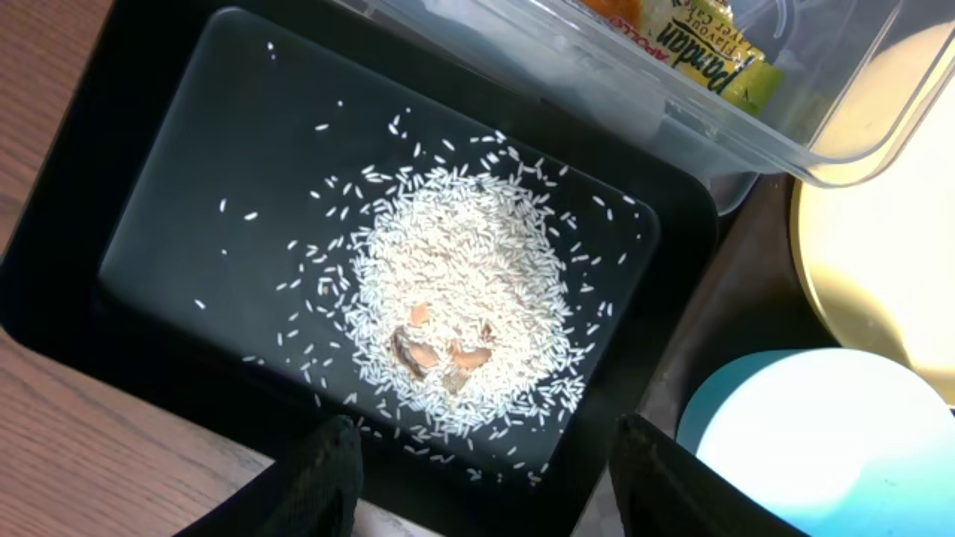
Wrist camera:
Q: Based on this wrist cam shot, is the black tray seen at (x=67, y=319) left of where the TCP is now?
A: Yes.
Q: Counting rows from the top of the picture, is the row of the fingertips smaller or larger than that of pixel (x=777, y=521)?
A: Smaller.
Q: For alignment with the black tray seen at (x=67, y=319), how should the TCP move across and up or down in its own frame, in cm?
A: Left 19.5 centimeters and down 4.9 centimeters.
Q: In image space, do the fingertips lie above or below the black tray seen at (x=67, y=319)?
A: Below.
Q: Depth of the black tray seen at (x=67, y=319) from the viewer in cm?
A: Roughly 22.7 centimeters.
